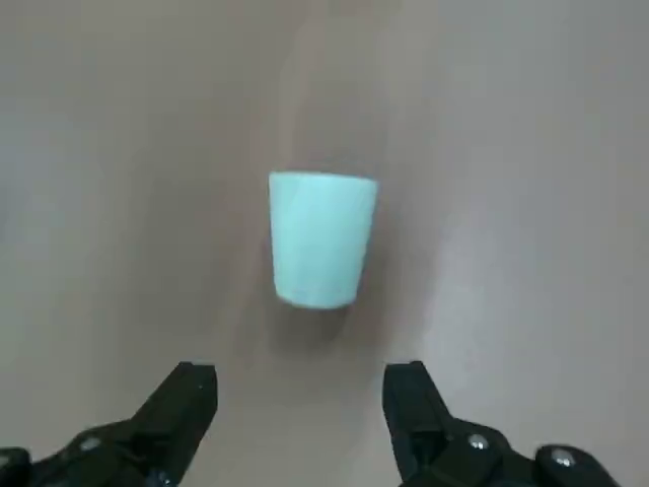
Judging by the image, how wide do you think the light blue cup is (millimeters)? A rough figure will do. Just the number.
63
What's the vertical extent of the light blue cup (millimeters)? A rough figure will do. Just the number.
70
